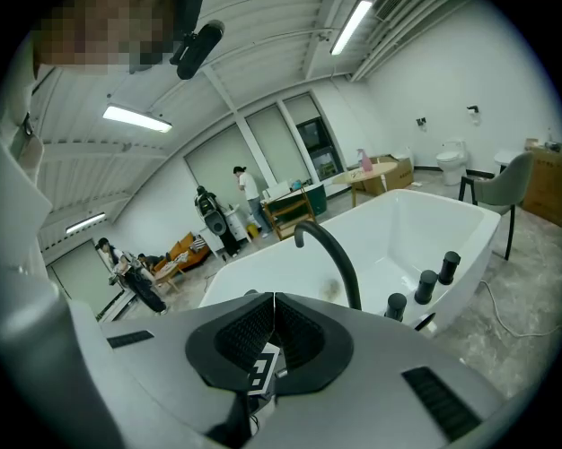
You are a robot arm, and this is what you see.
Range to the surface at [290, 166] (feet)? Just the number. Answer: 9.5
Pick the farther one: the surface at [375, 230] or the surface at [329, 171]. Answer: surface at [329, 171]
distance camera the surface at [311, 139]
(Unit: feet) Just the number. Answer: 9.0
